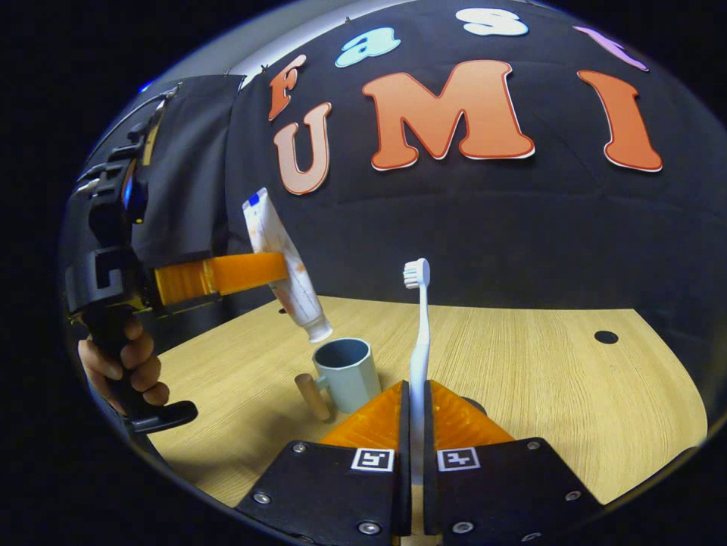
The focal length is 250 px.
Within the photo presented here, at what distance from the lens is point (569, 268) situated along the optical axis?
1.180 ft

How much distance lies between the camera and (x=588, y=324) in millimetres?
302

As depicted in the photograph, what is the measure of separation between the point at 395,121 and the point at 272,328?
0.620m

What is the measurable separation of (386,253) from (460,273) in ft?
0.656

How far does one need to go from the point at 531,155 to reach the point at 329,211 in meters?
0.549

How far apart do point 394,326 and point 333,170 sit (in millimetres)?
496

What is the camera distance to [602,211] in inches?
10.77

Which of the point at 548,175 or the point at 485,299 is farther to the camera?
the point at 485,299

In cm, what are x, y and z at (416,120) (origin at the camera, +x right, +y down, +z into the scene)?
(9.6, -38.4, 43.0)

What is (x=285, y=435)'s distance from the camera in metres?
0.216

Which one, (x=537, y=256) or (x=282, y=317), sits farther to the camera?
(x=282, y=317)

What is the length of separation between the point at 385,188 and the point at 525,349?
0.490 meters

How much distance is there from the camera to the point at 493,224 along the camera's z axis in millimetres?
433

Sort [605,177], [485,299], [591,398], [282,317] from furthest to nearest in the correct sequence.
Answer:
[282,317], [485,299], [605,177], [591,398]

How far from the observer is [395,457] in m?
0.061

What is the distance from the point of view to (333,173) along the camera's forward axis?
24.80 inches

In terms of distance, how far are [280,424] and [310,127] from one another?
82.0cm

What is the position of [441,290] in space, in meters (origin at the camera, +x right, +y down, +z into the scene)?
(0.187, 0.047, 0.564)

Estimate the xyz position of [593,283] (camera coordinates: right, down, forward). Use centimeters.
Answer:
(46.9, 2.2, 33.3)

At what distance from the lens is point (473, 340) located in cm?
37.1

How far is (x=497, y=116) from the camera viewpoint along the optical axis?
325 millimetres

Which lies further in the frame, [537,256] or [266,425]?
[537,256]

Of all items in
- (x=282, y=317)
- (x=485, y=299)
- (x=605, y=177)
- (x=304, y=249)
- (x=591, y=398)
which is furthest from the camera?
(x=304, y=249)
